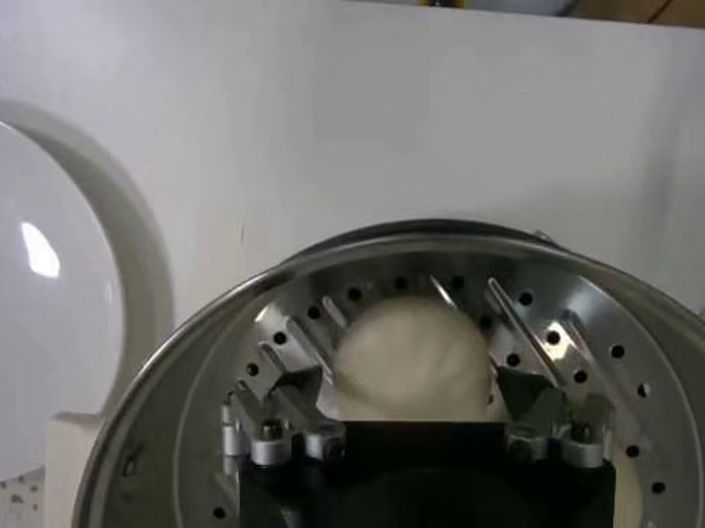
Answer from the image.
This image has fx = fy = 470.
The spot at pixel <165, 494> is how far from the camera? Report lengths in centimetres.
25.0

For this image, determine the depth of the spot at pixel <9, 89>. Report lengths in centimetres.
40.1

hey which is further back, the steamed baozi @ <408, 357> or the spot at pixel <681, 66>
spot at pixel <681, 66>

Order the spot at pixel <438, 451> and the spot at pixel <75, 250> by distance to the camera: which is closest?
spot at pixel <438, 451>

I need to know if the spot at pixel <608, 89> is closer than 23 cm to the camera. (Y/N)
N

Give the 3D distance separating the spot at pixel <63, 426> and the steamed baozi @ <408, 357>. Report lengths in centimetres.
15.4

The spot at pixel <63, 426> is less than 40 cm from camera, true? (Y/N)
Y

